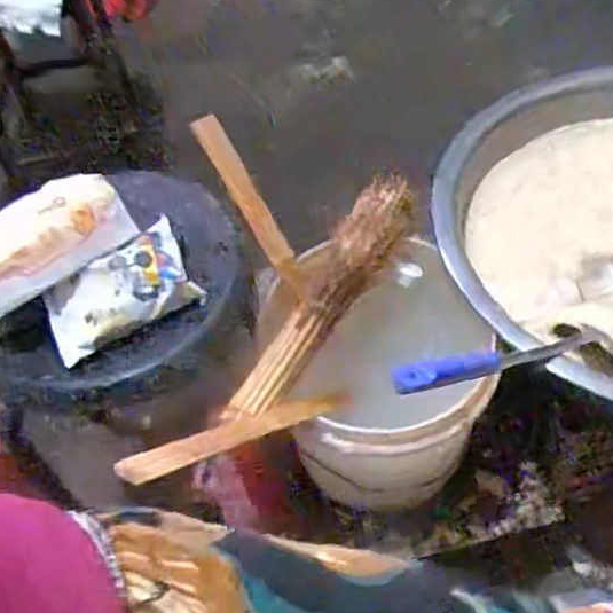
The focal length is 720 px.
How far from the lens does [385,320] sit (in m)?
0.818

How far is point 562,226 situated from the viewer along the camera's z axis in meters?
0.881

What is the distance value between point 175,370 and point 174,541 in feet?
1.269

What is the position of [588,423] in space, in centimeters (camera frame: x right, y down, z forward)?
(27.8, 11.5, 70.0)

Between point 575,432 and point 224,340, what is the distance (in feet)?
1.183

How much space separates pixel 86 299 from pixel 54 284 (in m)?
0.036

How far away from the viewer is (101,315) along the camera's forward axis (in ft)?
2.171

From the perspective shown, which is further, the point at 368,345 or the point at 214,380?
the point at 368,345

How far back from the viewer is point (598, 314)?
0.807 meters

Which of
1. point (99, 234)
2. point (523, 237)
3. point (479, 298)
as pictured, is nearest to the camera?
point (99, 234)

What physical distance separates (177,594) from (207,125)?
0.611m

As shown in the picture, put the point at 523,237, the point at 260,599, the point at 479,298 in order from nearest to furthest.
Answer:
1. the point at 260,599
2. the point at 479,298
3. the point at 523,237

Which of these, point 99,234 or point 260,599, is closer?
point 260,599

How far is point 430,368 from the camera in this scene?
57.4cm

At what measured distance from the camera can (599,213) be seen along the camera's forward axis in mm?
880

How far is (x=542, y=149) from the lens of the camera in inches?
37.49

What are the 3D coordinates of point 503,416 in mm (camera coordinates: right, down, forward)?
(199, 111, 717)

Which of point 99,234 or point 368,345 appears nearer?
point 99,234

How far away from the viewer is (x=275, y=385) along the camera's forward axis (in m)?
0.697

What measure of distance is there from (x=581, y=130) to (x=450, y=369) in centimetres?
53.6

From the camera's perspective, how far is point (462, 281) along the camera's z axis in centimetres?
80.9

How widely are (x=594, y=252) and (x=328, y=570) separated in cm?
64.0

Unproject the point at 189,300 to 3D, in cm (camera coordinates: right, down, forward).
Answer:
(-11.1, -0.5, 68.5)
